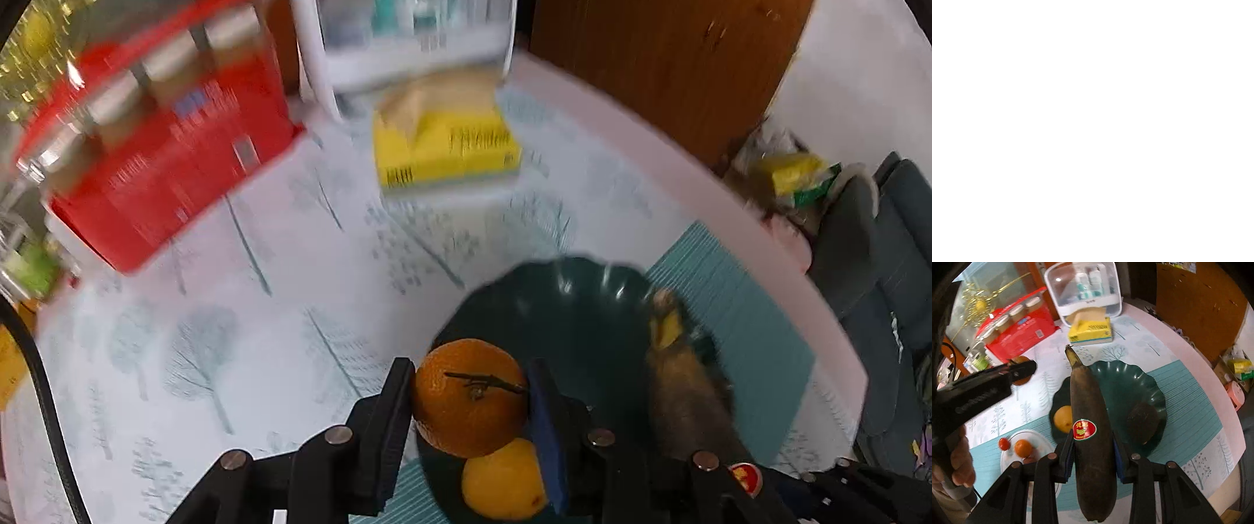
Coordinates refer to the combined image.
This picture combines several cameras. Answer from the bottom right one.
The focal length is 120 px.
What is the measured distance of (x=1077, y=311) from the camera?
289 mm

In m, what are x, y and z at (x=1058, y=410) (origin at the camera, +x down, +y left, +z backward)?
(0.020, 0.066, -0.224)

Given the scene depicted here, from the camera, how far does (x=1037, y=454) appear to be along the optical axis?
0.242 metres

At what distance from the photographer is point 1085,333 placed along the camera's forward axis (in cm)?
32.8

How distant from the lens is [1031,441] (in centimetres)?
26.0

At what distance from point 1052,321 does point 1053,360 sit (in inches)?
8.39

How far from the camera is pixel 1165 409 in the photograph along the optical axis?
21.0cm

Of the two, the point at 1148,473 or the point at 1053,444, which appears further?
the point at 1053,444

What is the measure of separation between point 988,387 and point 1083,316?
0.346 m

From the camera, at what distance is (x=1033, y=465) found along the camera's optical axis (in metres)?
0.068

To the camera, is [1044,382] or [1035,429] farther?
[1044,382]

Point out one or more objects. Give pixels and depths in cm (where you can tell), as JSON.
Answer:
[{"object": "yellow tissue box", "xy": [1091, 330], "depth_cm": 32.1}, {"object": "dark avocado", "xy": [1142, 421], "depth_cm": 18.0}, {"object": "red tomato", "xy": [1004, 443], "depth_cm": 24.8}, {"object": "blackened banana", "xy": [1091, 423], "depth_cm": 9.6}, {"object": "white lidded container", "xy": [1087, 290]}, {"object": "white plate", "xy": [1040, 439], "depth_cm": 25.7}]

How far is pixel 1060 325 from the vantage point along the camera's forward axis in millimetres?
476

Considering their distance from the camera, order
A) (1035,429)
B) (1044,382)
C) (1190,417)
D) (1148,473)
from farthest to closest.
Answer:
(1044,382), (1035,429), (1190,417), (1148,473)

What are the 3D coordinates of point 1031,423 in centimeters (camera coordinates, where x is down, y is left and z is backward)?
(5.9, 15.9, -28.1)

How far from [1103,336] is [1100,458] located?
343 mm

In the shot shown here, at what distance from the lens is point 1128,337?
351 mm

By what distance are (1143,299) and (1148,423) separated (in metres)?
3.237
